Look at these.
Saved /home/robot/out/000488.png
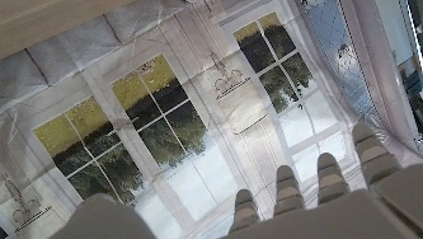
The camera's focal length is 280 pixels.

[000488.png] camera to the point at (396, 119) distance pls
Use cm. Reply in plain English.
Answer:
The photo places the point at (396, 119) at a depth of 93.9 centimeters.
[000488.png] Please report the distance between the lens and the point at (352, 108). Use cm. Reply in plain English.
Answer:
The point at (352, 108) is at a depth of 86.9 centimeters.
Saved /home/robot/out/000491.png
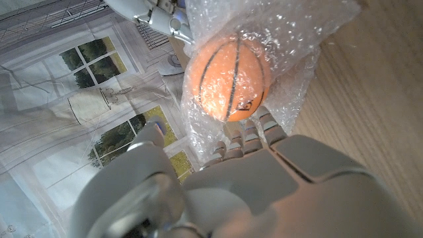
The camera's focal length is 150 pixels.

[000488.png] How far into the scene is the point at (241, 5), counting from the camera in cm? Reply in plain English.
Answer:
The distance between the lens and the point at (241, 5) is 80.3 centimeters.
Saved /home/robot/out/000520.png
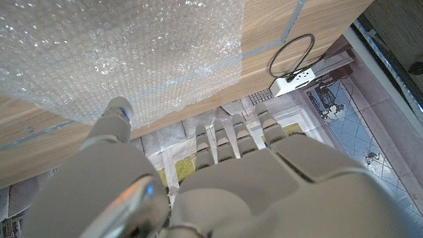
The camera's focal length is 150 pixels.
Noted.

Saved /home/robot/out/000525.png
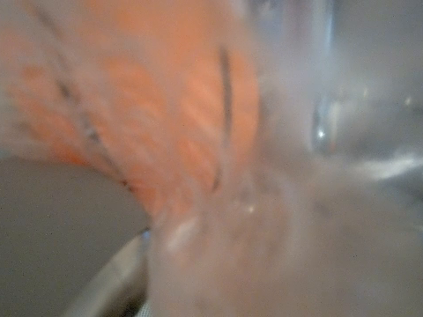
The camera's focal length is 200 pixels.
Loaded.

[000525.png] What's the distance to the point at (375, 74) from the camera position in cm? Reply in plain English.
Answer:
The z-distance from the camera to the point at (375, 74) is 132.7 centimeters.
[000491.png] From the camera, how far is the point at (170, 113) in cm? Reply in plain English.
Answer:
From the lens, the point at (170, 113) is about 59.9 centimeters away.
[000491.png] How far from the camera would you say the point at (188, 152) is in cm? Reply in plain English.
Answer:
The range from the camera to the point at (188, 152) is 57.8 centimeters.
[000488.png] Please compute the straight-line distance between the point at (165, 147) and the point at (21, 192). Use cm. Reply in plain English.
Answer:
Measured point to point, the point at (165, 147) and the point at (21, 192) are 34.1 centimeters apart.
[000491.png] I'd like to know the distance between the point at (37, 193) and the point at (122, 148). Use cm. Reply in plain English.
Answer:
Between the point at (37, 193) and the point at (122, 148), the distance is 25.1 centimeters.
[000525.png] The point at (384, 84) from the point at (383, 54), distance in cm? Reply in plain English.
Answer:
The real-world distance between the point at (384, 84) and the point at (383, 54) is approximately 18.7 centimeters.
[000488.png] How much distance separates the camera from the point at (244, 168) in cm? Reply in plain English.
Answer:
The distance between the lens and the point at (244, 168) is 81.4 centimeters.
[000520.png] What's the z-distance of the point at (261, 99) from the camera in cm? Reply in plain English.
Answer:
In camera coordinates, the point at (261, 99) has a depth of 60.3 centimeters.
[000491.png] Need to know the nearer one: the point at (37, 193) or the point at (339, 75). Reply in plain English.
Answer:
Measured from the camera, the closer of the point at (37, 193) and the point at (339, 75) is the point at (339, 75).
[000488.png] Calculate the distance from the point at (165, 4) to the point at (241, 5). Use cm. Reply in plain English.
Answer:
The point at (241, 5) lies at a distance from the point at (165, 4) of about 20.4 centimeters.
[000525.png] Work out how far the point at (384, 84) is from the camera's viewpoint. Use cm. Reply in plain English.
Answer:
In camera coordinates, the point at (384, 84) has a depth of 132.5 centimeters.
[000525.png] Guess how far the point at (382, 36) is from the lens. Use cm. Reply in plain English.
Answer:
The range from the camera to the point at (382, 36) is 122.5 centimeters.
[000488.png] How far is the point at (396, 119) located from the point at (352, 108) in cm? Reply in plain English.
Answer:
In the real scene, the point at (396, 119) and the point at (352, 108) are separated by 22.4 centimeters, point to point.
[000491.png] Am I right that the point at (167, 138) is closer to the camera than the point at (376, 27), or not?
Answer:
Nope.
